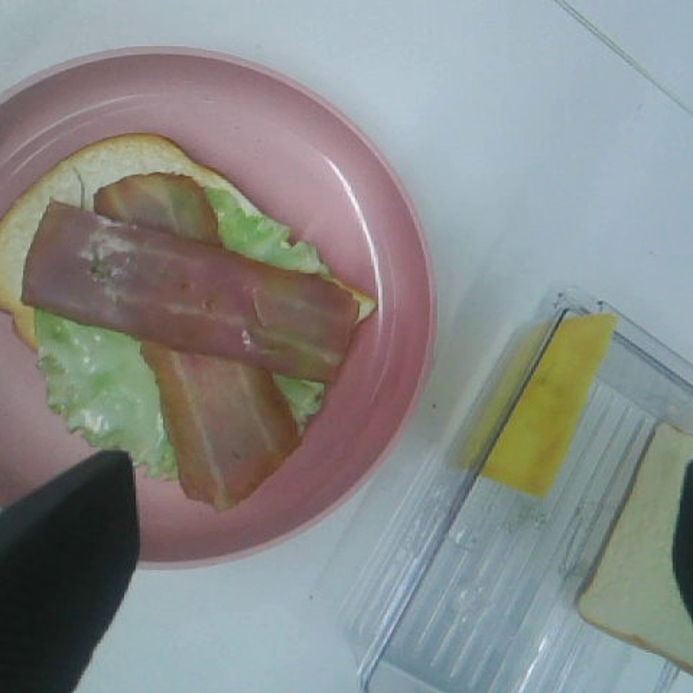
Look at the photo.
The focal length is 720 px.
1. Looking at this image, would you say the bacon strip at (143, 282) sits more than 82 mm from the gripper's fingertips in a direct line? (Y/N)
Y
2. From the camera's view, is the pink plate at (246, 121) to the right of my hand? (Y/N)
N
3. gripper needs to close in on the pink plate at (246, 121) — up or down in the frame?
up
